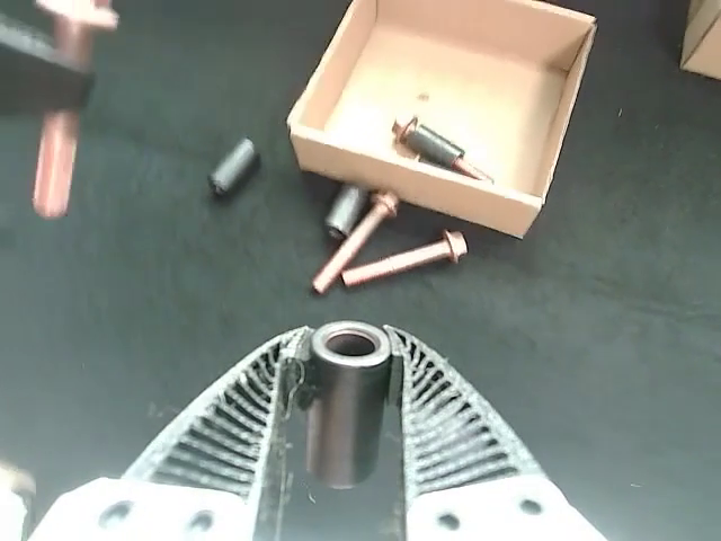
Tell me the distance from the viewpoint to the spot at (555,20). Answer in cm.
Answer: It's roughly 35.8 centimetres from the lens.
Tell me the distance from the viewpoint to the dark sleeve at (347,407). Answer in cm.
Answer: It's roughly 11.8 centimetres from the lens.
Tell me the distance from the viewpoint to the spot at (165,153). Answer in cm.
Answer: It's roughly 37.8 centimetres from the lens.
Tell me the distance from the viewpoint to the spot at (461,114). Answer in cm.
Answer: It's roughly 38.2 centimetres from the lens.
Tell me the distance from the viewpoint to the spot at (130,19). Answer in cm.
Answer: It's roughly 44.0 centimetres from the lens.
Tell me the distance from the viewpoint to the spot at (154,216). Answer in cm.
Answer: It's roughly 35.4 centimetres from the lens.
